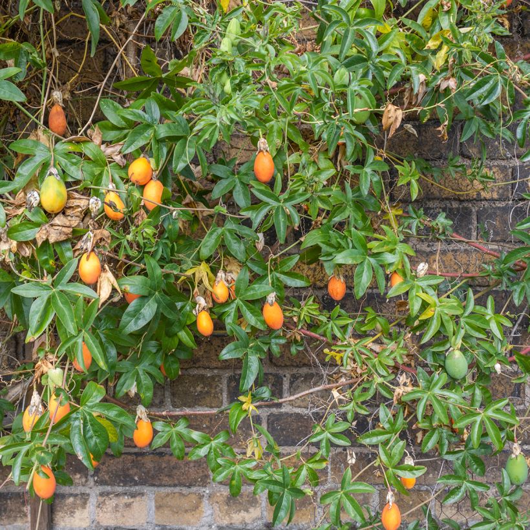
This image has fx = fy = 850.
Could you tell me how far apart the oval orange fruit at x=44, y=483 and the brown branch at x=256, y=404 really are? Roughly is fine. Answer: The distance is about 0.5 m.
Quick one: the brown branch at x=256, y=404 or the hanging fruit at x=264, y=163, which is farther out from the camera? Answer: I think the brown branch.
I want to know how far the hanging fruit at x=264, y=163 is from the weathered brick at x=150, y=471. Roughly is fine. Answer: They're about 0.8 m apart.
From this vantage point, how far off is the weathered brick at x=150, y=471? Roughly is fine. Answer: About 1.9 m from the camera.
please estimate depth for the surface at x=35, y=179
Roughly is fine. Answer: Estimated at 1.5 m.
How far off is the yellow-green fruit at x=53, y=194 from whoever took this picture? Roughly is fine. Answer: Roughly 1.4 m from the viewpoint.
